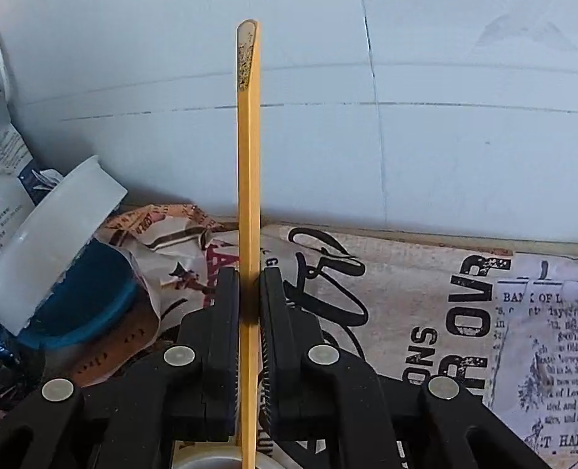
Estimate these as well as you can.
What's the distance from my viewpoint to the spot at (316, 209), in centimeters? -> 33.8 centimeters
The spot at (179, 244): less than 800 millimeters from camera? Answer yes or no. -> yes
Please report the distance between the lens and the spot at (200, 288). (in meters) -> 0.387 meters
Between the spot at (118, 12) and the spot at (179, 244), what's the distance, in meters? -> 0.224 meters
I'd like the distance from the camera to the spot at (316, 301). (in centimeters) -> 35.2 centimeters
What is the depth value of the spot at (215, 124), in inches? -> 11.7 inches
